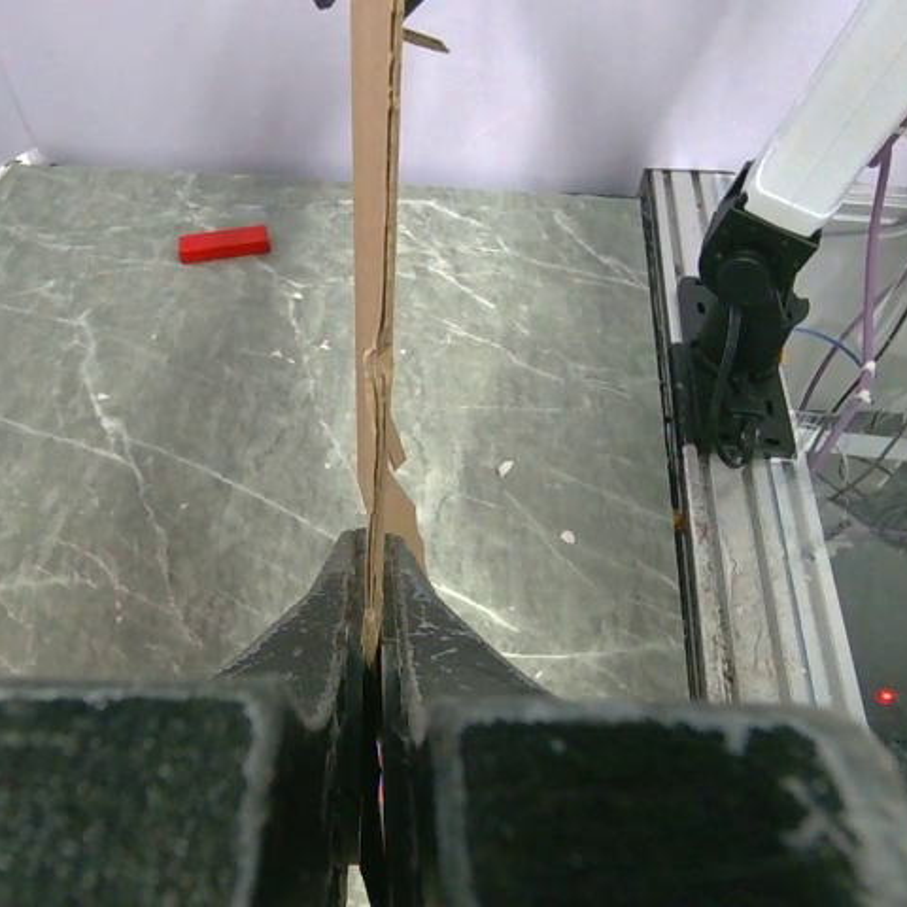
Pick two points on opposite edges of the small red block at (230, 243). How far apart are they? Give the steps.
Actual size ≈ 8.5 cm
Edge pixels: (181, 250), (269, 238)
Size in the image = √((269 - 181)² + (250 - 238)²) = 89 px
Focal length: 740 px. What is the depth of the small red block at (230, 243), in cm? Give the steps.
Distance from the camera = focal length × actual size / size in the image = 740 × 8.5 / 89 = 70.7 cm
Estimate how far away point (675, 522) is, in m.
0.523
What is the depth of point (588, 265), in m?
0.696
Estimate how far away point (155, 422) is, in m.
0.588
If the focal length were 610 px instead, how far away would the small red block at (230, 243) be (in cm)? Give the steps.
Distance from the camera = focal length × actual size / size in the image = 610 × 8.5 / 89 = 58.3 cm
